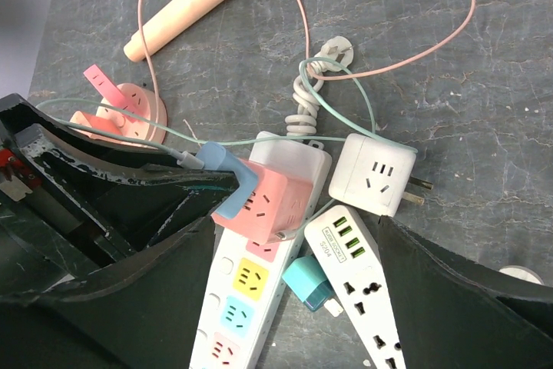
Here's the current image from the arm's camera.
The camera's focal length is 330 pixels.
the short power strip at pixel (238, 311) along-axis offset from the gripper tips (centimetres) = 3
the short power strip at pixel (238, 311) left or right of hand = left
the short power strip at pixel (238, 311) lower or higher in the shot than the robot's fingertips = lower
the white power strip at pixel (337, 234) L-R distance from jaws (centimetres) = 4 right
